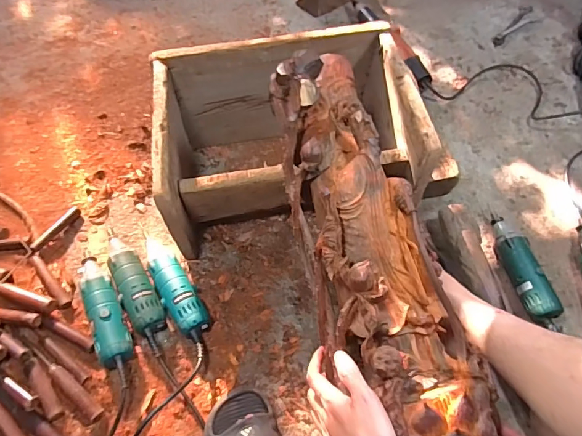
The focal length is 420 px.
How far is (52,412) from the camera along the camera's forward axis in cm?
61.1

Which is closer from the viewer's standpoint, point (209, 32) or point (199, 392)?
point (199, 392)

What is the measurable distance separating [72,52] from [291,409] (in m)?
1.034

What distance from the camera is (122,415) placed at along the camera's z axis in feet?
2.021

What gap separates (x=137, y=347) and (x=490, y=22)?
1.164 metres

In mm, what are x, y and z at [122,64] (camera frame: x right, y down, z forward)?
(-433, -395, 1078)

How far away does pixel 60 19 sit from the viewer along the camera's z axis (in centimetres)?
116.7

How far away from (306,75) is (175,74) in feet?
1.059

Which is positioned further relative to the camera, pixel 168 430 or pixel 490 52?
pixel 490 52

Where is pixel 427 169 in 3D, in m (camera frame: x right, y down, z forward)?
(0.209, -0.075, 0.641)

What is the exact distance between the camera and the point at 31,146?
926 millimetres

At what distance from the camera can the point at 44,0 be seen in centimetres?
121.8

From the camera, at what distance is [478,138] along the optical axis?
3.028 ft

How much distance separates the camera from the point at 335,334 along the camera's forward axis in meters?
0.482

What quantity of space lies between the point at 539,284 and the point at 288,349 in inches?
16.82

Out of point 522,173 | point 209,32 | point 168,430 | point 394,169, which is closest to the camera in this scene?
point 168,430

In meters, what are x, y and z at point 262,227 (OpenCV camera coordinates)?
(-0.054, 0.019, 0.812)

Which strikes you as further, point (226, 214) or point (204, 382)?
point (226, 214)

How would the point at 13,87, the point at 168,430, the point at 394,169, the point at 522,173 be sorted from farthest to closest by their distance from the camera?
the point at 13,87 → the point at 522,173 → the point at 394,169 → the point at 168,430

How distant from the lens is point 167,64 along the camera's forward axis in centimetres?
71.3

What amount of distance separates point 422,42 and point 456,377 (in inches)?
35.71

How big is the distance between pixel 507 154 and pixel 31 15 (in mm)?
1307

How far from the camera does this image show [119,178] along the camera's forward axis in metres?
0.874
